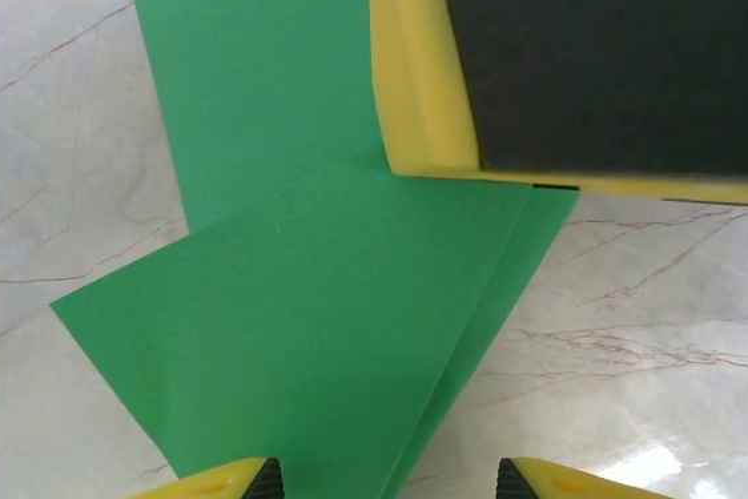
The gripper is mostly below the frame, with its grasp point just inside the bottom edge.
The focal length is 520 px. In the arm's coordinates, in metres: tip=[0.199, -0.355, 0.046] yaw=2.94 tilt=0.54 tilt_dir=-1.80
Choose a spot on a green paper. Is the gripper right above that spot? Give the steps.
Green paper: pixel (292, 333)
Spot straight below the gripper: (385, 454)
Offset right in the picture ~ -0.020 m
Offset up in the picture ~ 0.027 m
Picture right, in the arm's axes = (cos(yaw), sin(yaw)) = (cos(2.94), sin(2.94)) = (-0.980, 0.200)
Picture up, in the arm's axes = (-sin(yaw), cos(yaw)) = (-0.200, -0.980)
Move = offset right * picture right + offset up * picture up = -0.020 * (-0.980, 0.200) + 0.027 * (-0.200, -0.980) = (0.014, -0.030) m
New position = tip + move = (0.199, -0.355) + (0.014, -0.030) = (0.213, -0.385) m
Distance to move = sqrt(0.014**2 + (-0.030)**2) = 0.033 m
Lined up (within 0.02 m)? 0.033 >= 0.02, so no
